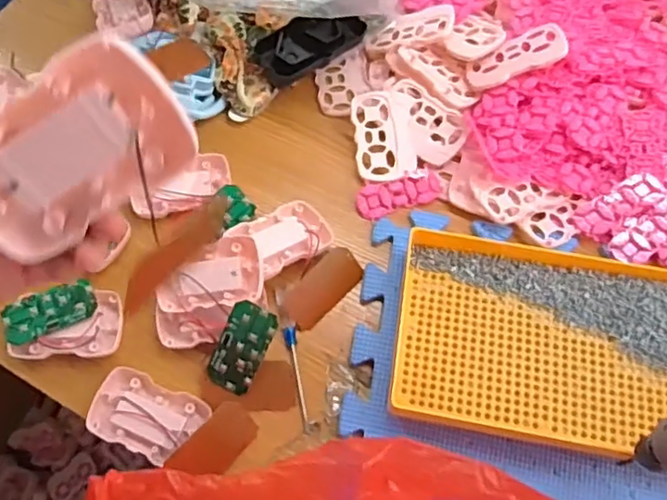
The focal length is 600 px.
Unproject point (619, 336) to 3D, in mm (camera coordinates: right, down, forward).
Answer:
(223, 68, 487)

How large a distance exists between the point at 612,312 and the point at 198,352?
1.087 feet

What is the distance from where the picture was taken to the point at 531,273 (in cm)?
50.2

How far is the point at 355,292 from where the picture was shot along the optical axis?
51.4cm

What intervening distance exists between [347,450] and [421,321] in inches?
6.14

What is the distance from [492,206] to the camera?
0.537m

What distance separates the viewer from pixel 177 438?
17.39 inches

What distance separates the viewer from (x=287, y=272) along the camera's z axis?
50.8cm

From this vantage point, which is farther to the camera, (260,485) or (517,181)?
(517,181)

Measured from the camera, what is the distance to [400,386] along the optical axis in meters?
0.461

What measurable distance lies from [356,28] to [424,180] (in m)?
0.168

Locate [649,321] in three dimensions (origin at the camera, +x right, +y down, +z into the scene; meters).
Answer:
(0.247, 0.056, 0.490)

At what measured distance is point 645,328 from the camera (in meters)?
0.489

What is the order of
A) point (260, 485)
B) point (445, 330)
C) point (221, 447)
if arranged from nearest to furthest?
point (260, 485), point (221, 447), point (445, 330)

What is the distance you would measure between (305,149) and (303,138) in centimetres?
1.2

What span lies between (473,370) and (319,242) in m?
0.162

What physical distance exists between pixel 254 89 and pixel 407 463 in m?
0.378

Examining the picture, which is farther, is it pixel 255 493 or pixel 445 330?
pixel 445 330

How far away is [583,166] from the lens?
0.558 meters

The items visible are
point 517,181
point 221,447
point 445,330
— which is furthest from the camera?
point 517,181

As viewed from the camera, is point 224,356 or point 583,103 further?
point 583,103

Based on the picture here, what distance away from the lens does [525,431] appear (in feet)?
1.510

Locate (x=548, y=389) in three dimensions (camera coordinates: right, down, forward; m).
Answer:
(0.165, 0.107, 0.475)
